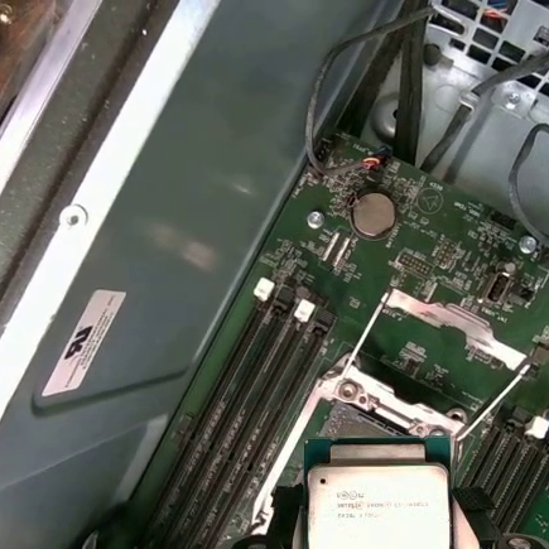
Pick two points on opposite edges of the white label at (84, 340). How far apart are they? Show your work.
True size ≈ 3.0 cm
Edges: (59, 393), (110, 290)
Size in pixels = √((110 - 59)² + (393 - 290)²) = 115 px
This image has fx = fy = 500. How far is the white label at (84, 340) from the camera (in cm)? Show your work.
Depth = focal length · true size / size in pixels = 500 · 3.0 / 115 = 13.0 cm
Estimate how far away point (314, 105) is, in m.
0.199
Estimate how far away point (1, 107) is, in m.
0.266
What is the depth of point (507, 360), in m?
0.234
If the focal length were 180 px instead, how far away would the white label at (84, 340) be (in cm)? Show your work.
Depth = focal length · true size / size in pixels = 180 · 3.0 / 115 = 4.7 cm
